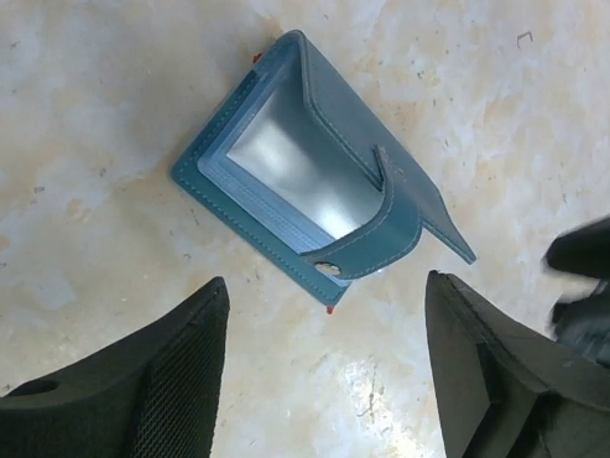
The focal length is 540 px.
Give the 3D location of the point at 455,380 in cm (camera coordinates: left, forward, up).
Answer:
(-3.3, 11.4, -3.3)

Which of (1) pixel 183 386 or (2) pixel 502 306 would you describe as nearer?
(1) pixel 183 386

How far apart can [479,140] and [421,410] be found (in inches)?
6.34

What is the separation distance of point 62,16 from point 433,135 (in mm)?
186

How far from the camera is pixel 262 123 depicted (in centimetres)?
20.1

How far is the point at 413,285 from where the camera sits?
294mm

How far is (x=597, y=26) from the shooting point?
0.36m

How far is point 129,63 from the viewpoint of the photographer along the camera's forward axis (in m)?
0.20

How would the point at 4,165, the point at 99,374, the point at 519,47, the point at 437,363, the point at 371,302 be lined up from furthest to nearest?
the point at 519,47 > the point at 371,302 > the point at 4,165 > the point at 437,363 > the point at 99,374

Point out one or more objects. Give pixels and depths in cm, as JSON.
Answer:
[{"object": "card holder", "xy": [322, 186], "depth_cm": 20.9}]

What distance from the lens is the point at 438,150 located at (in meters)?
0.29

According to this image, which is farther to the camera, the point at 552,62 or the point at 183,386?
the point at 552,62

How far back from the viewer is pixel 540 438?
0.227ft

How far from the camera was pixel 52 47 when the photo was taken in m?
0.19

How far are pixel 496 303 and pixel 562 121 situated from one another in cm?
13.2

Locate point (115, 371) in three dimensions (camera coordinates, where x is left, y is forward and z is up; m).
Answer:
(0.029, 0.083, -0.022)

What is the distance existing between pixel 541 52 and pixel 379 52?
13.4cm

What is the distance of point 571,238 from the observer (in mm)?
136
